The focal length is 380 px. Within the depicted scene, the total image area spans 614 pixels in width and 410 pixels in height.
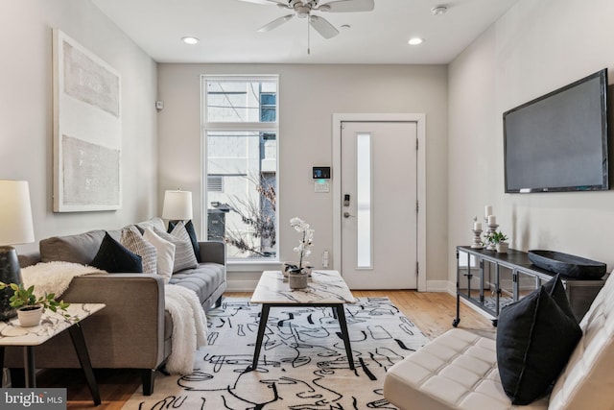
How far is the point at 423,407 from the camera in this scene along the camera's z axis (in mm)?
1391

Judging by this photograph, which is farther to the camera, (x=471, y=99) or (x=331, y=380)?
(x=471, y=99)

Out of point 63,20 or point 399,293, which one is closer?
point 63,20

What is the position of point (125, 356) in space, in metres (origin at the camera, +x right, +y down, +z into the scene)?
(-1.00, 0.83, 2.09)

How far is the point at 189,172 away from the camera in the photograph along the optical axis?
4.61 m

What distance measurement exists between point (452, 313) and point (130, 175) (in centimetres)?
350

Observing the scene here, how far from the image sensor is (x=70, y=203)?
2754 millimetres

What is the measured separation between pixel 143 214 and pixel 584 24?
4147 millimetres

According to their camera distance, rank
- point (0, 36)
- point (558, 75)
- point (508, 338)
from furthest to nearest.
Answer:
1. point (558, 75)
2. point (0, 36)
3. point (508, 338)

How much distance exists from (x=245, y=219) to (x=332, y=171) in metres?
1.25

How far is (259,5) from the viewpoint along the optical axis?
10.5 feet

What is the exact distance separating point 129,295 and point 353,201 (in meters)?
3.06

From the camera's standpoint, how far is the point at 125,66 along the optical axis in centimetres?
371

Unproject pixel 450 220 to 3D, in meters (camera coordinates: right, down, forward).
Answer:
(1.74, 0.19, 4.59)

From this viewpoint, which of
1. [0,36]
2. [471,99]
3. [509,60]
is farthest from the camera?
[471,99]

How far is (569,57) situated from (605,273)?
4.74 ft

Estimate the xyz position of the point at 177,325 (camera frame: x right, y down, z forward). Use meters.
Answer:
(-0.79, 0.74, 2.31)

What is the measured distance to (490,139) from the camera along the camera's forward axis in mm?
3641

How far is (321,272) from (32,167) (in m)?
2.34

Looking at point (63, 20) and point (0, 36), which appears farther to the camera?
point (63, 20)

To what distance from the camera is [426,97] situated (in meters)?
4.66

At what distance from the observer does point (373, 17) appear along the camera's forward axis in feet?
11.2

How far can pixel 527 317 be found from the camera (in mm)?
1336
